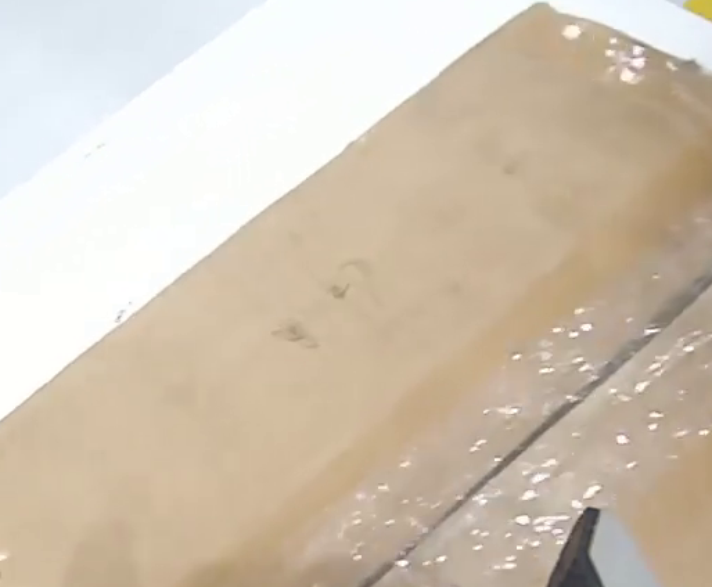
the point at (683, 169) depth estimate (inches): 10.0
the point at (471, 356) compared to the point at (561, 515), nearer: point at (561, 515)
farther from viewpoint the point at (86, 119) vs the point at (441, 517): point at (86, 119)
